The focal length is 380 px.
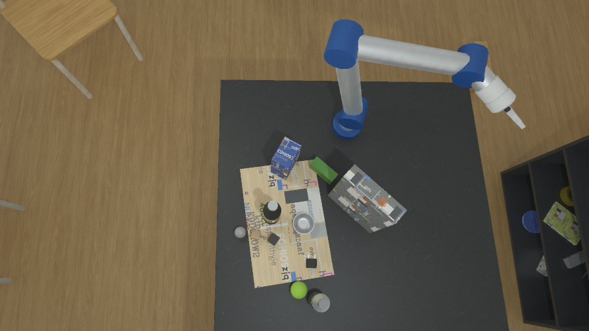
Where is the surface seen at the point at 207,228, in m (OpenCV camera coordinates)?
(-0.490, 0.357, 2.148)

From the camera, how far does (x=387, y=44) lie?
3.330 ft

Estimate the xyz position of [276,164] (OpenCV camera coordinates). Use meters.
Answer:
(-0.061, -0.003, 1.287)

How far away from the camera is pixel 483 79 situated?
3.540ft

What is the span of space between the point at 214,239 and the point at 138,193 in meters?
0.511

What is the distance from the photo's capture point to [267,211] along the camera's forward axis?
1216 mm

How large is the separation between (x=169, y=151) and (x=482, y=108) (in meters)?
1.991

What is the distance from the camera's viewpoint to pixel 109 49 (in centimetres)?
239.8

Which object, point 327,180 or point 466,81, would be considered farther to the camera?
point 327,180

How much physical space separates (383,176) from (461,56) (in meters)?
0.534

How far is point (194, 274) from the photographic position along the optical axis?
207.8 cm

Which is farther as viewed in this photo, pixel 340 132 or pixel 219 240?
pixel 340 132

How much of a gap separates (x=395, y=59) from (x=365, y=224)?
0.588 metres

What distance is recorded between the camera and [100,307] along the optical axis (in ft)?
6.559

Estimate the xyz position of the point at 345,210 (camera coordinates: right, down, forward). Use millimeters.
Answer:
(187, 165, 1398)

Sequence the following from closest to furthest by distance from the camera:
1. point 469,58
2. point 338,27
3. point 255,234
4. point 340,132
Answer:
point 338,27 < point 469,58 < point 255,234 < point 340,132

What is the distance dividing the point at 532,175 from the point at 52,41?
259.1 cm

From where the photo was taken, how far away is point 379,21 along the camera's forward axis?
2607 millimetres

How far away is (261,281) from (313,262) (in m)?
0.189

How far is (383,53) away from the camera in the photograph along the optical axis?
1015 millimetres

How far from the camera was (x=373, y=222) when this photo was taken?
1.264 m

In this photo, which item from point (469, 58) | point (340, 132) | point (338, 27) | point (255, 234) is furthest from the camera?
point (340, 132)

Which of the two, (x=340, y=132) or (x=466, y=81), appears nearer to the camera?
(x=466, y=81)
